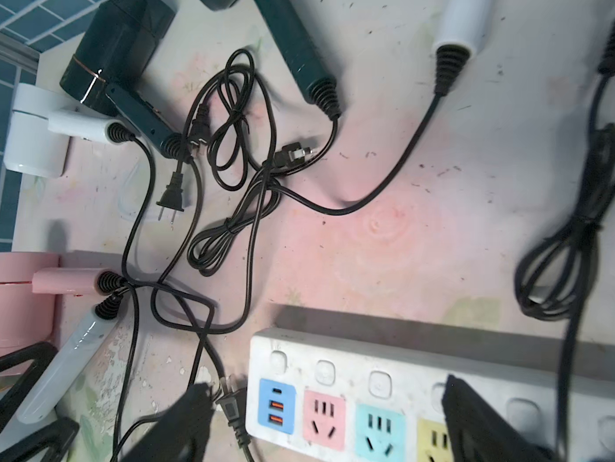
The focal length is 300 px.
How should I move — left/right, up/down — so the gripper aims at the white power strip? Right: 0.017 m, then down: 0.115 m.
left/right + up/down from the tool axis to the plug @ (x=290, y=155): Left: 0.028 m, then up: 0.018 m.
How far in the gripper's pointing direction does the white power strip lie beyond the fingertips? 0.077 m.
